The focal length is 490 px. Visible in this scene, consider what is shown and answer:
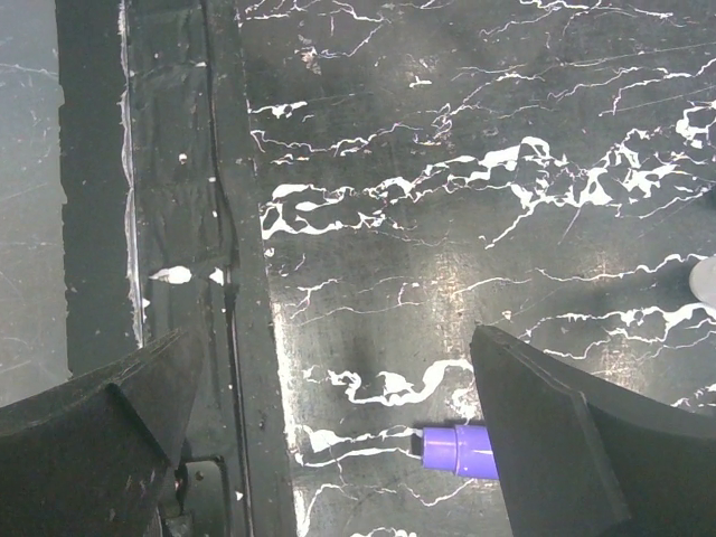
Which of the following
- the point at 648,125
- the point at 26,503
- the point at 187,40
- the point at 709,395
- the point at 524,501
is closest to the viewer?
the point at 26,503

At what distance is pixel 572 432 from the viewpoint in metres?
0.086

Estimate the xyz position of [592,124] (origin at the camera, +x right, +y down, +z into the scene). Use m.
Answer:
(0.171, -0.105, 0.359)

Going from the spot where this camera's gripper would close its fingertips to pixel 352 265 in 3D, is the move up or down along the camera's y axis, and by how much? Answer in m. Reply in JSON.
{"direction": "up", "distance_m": 0.022}

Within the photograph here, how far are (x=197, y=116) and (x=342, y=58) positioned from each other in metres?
0.121

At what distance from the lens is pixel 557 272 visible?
1.121 feet

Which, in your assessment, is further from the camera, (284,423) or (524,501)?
(284,423)

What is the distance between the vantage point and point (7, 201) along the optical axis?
0.361m

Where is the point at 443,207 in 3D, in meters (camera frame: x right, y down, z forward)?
(0.061, -0.044, 0.351)

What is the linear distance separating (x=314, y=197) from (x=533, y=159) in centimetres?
16.1

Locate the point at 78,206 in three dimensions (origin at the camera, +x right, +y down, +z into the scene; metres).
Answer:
(-0.211, -0.047, 0.358)

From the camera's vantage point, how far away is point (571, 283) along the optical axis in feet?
1.117

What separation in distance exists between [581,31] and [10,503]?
1.414 ft

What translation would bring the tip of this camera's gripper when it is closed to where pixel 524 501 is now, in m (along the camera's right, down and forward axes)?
(0.044, 0.031, -0.041)

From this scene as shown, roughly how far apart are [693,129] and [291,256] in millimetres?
305

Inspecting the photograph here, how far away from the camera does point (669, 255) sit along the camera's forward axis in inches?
13.45

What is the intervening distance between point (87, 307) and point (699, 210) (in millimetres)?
443

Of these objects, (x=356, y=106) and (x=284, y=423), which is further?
(x=356, y=106)

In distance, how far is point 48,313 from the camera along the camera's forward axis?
346 mm

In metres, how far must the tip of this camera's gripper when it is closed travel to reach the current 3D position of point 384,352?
0.192

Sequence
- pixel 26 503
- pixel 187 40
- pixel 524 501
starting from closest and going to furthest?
pixel 26 503, pixel 524 501, pixel 187 40

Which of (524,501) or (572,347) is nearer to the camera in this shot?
(524,501)

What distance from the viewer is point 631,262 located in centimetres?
34.2

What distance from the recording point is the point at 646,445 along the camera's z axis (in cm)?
6.5

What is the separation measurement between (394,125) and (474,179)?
0.072 meters

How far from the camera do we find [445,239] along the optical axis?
0.348 meters

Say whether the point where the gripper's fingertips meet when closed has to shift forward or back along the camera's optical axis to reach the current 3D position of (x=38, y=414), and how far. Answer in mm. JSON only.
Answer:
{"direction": "back", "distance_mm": 72}
